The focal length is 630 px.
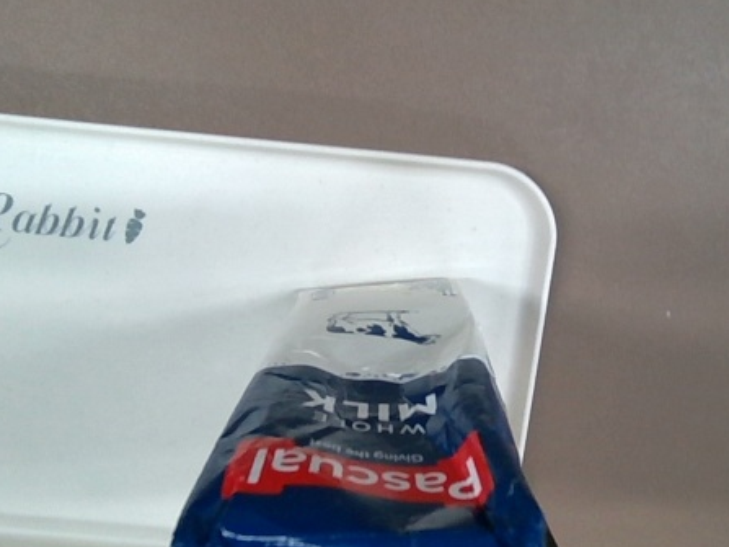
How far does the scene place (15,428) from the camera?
32.6 centimetres

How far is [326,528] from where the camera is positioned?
105 millimetres

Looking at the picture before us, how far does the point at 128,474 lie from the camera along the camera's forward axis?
1.074ft

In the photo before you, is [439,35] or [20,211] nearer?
[439,35]

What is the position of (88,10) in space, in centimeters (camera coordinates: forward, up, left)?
(28.6, 11.2, 11.8)

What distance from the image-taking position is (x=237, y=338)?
0.308 m

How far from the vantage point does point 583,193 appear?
287 mm

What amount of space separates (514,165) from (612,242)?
59 millimetres

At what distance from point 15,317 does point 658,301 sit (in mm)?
309

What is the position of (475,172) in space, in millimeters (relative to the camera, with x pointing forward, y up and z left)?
(285, 46, -50)

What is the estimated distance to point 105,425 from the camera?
1.058 feet

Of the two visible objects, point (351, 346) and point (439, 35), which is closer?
point (351, 346)

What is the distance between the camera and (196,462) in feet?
1.062

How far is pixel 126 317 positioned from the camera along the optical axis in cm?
31.0

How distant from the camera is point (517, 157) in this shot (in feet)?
0.937

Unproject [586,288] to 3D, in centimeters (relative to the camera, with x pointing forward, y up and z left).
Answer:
(29.5, -0.7, -10.6)

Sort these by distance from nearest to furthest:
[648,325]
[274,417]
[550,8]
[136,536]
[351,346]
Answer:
[274,417] < [351,346] < [550,8] < [648,325] < [136,536]

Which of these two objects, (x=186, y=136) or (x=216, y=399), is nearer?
(x=186, y=136)

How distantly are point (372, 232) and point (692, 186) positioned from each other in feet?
0.491

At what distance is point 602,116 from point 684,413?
154 millimetres

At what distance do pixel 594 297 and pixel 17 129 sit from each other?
10.83 inches

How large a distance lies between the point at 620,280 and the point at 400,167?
0.118 metres

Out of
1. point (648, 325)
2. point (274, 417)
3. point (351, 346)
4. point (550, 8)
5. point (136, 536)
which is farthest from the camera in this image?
point (136, 536)
